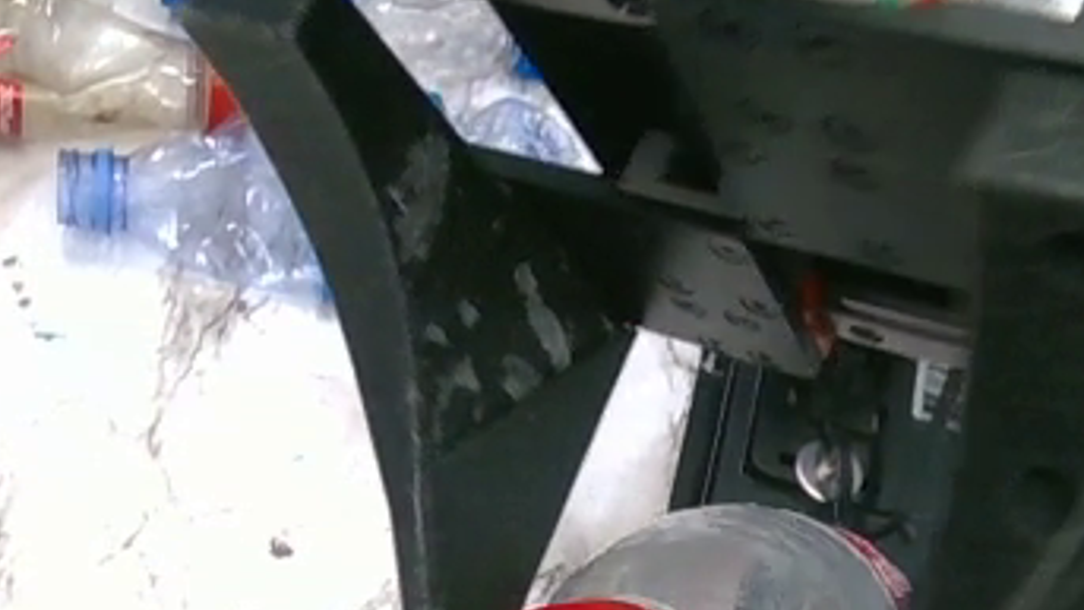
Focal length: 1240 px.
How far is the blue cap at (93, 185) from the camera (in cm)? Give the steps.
Physical size ≈ 2.9 cm
Edge pixels: (93, 153), (93, 232)
Size in pixels = 232 − 153 = 79 px
Distance from the camera = focal length × physical size / size in pixels = 1240 × 2.9 / 79 = 45.5 cm
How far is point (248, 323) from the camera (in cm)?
49.1
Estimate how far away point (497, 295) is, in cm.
18.4
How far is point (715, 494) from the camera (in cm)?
51.8
